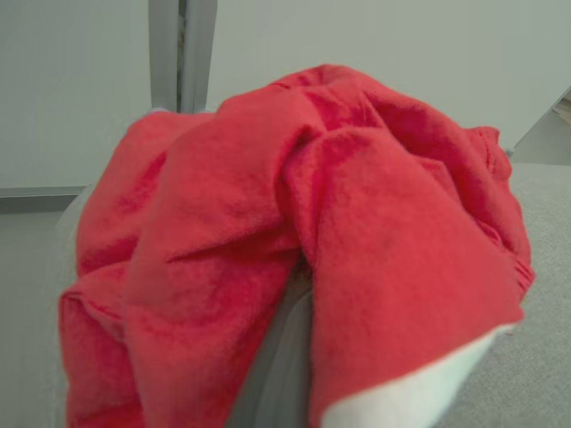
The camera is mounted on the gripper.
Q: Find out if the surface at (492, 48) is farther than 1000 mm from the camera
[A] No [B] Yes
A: [A] No
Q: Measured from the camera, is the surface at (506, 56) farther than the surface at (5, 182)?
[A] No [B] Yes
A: [B] Yes
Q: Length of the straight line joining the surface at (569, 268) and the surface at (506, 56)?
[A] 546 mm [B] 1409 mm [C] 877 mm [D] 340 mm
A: [A] 546 mm
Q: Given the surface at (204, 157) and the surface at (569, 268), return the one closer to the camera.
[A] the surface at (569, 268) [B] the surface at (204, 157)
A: [B] the surface at (204, 157)
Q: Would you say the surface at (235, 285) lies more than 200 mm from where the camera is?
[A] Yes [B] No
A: [B] No
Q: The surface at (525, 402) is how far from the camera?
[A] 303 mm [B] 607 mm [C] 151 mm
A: [C] 151 mm
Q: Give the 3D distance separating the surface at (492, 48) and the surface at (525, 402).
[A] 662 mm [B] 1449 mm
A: [A] 662 mm
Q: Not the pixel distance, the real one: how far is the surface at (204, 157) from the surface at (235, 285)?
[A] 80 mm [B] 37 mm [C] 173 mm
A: [B] 37 mm
